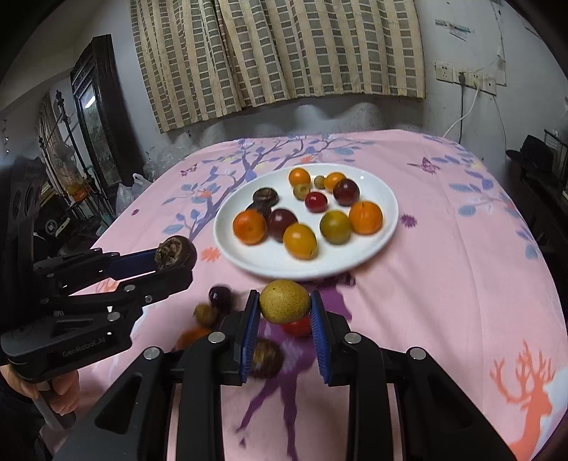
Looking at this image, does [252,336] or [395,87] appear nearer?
[252,336]

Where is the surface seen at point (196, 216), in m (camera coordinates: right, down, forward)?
(-0.172, -0.049, 0.396)

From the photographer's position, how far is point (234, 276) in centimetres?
26.6

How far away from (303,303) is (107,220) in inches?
98.98

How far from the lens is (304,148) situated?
19.92 inches

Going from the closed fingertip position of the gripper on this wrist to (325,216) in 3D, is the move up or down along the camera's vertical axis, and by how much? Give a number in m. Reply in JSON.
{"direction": "up", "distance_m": 0.067}

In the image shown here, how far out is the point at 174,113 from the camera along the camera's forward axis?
3.066 feet

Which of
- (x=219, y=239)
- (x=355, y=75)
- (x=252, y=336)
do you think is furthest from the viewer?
(x=355, y=75)

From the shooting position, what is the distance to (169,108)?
978 mm

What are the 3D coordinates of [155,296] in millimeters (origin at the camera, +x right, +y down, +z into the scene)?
(-79, 33, 113)

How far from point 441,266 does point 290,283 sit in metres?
0.20

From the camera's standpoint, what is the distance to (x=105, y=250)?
37.7 centimetres

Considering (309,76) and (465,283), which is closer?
(465,283)

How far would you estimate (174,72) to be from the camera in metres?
0.79

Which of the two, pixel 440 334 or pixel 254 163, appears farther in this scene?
pixel 254 163

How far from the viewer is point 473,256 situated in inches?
7.67

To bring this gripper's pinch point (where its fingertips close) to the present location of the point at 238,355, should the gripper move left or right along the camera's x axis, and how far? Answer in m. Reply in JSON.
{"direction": "left", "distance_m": 0.019}

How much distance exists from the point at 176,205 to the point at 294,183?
10.76 inches

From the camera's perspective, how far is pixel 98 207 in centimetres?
170.9

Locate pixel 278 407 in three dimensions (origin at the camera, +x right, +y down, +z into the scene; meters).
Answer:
(-0.006, 0.139, 0.145)

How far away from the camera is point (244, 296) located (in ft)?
0.79

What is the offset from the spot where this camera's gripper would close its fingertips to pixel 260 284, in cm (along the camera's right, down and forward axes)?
(-3.0, 1.3, 12.0)

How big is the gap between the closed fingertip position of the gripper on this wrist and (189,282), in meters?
0.07

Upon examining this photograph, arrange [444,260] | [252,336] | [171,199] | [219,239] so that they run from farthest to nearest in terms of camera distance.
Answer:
[171,199]
[219,239]
[444,260]
[252,336]

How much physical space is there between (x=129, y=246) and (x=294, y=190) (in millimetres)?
346

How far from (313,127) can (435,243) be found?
909 millimetres

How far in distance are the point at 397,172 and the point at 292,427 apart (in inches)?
16.71
